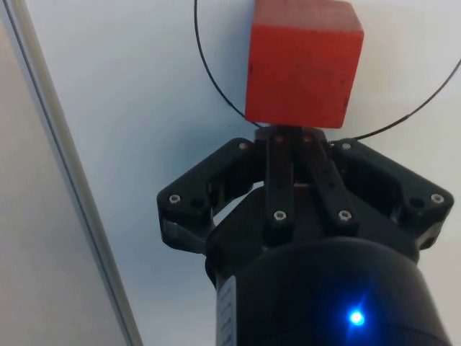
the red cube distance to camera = 18 centimetres
